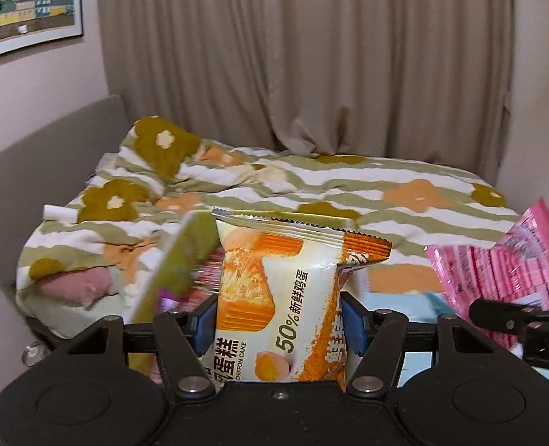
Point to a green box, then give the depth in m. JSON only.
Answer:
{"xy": [174, 266], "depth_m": 0.390}

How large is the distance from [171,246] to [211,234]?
86mm

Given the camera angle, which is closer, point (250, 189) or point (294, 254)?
point (294, 254)

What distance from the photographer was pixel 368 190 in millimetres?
1084

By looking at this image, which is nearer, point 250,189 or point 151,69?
point 250,189

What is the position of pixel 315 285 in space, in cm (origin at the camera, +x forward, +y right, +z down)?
(12.3, 1.7, 2.7)

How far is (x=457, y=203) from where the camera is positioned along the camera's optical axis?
3.184ft

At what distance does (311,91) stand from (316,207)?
0.61m

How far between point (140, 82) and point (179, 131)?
1.787 ft

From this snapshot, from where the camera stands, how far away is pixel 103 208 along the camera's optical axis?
94.1 centimetres

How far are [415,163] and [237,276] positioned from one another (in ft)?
4.53

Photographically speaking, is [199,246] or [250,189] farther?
[250,189]

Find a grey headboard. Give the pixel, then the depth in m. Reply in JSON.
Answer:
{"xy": [40, 155], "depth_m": 0.893}

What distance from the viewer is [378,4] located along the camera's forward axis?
98.9 centimetres

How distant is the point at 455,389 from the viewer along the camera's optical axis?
0.05 metres

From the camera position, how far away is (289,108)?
1307 mm

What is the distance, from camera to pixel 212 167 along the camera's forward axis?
1.17 meters

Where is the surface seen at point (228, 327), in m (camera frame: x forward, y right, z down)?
(0.121, -0.020, 0.045)

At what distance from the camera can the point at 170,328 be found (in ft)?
0.29
